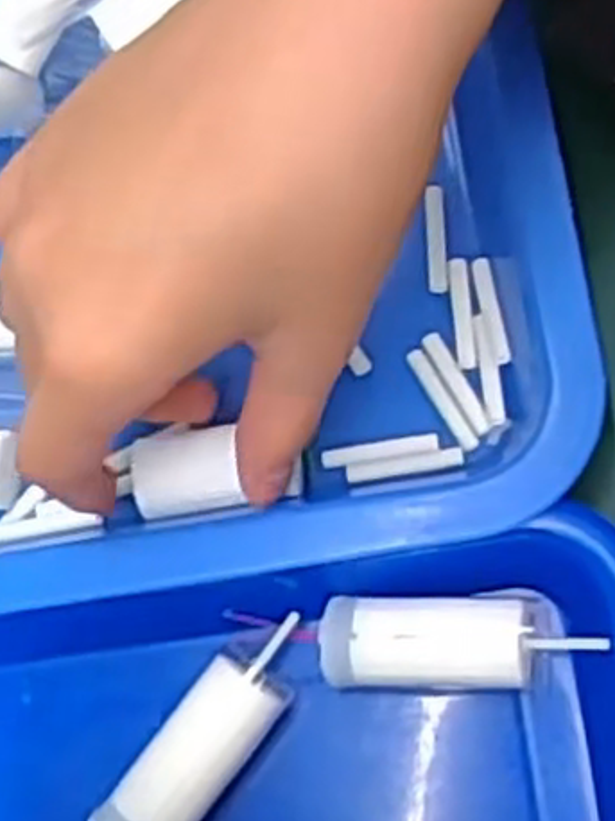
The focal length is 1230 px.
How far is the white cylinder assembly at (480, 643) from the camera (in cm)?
29.1
